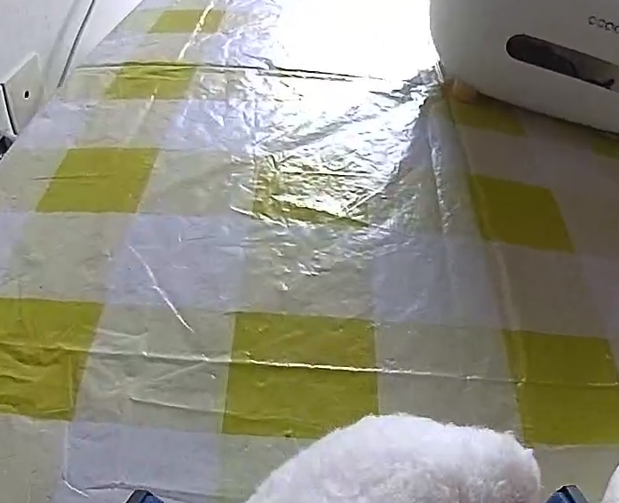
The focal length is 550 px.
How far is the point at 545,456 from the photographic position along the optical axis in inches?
7.26

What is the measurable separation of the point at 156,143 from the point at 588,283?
0.808ft

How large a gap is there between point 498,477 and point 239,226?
0.575ft

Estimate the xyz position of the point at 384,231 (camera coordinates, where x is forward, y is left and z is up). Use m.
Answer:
(0.264, -0.036, 0.010)

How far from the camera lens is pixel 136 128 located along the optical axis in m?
0.31

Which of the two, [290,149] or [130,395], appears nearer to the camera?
[130,395]

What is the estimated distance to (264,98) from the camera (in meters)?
0.35

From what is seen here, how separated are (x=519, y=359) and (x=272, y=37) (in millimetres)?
320

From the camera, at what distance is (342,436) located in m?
0.14

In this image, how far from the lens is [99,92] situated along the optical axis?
345 millimetres

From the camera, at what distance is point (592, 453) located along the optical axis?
7.31 inches

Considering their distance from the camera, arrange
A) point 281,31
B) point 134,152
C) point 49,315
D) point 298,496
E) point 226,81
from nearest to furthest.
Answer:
point 298,496 < point 49,315 < point 134,152 < point 226,81 < point 281,31

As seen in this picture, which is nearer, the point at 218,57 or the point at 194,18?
the point at 218,57

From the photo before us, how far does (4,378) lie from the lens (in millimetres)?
191

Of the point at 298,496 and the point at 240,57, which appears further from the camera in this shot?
the point at 240,57

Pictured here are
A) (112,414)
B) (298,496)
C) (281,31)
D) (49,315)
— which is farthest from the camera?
(281,31)

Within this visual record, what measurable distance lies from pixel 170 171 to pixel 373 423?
0.19 meters

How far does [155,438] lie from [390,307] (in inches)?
4.35

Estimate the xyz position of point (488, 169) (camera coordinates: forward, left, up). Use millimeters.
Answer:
(313, -105, 52)

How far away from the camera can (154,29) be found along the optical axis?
42.4 centimetres

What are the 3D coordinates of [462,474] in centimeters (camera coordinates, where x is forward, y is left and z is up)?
(11.8, -3.6, -5.2)

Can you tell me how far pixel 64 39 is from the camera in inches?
28.11

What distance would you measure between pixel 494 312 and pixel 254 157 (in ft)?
0.50
